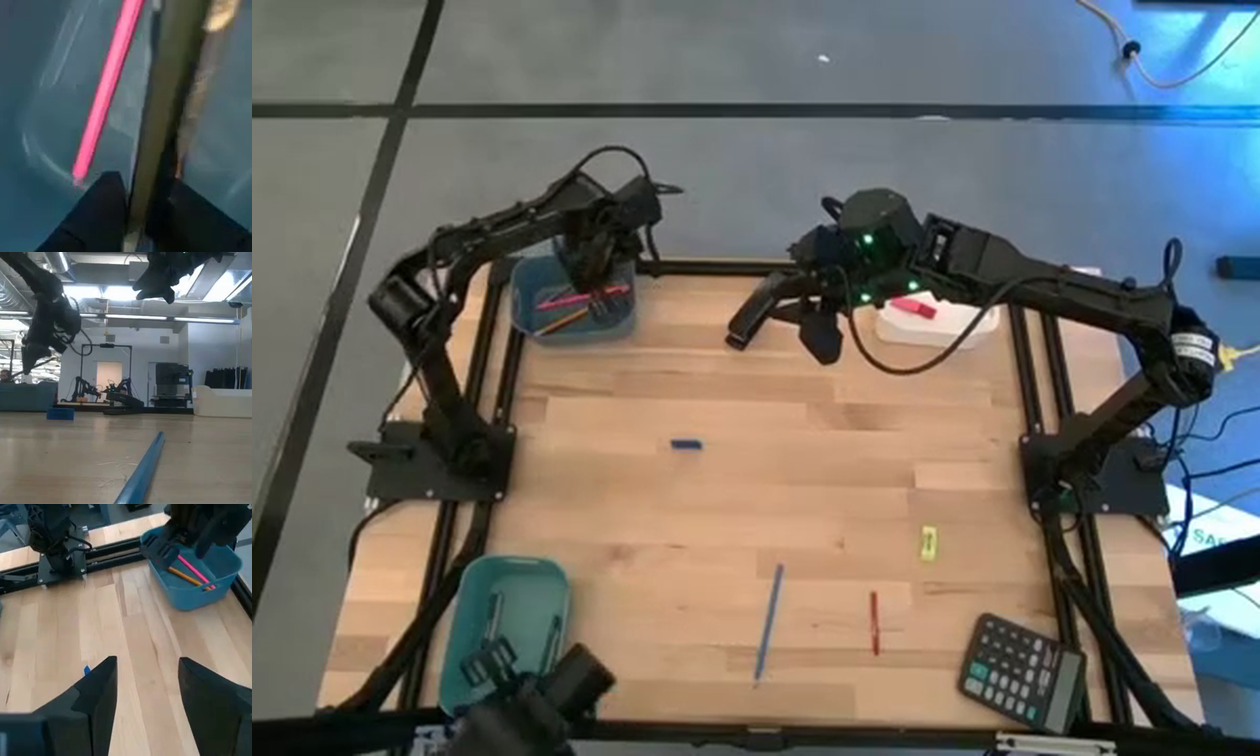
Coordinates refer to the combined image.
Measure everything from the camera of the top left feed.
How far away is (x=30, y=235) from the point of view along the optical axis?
0.744 feet

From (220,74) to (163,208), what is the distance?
0.122 m

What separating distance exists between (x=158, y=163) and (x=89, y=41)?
13.5cm

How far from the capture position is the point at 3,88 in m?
0.207

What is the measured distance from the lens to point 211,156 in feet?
0.720

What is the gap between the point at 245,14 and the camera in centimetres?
18.3

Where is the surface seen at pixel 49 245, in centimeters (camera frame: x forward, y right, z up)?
(6.9, -1.2, -1.8)

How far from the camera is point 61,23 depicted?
8.06 inches

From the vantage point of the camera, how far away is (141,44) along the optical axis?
0.202m

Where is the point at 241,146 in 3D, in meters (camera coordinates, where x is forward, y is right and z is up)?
(0.213, 0.053, -0.010)

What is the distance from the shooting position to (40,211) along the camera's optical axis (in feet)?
0.783

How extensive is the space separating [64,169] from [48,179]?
0.036 ft

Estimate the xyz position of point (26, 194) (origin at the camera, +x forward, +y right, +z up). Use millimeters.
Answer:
(241, -53, -37)

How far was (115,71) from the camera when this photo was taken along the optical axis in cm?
21.1

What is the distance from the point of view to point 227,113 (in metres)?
0.206

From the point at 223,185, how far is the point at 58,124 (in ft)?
0.290

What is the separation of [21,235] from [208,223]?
166 millimetres
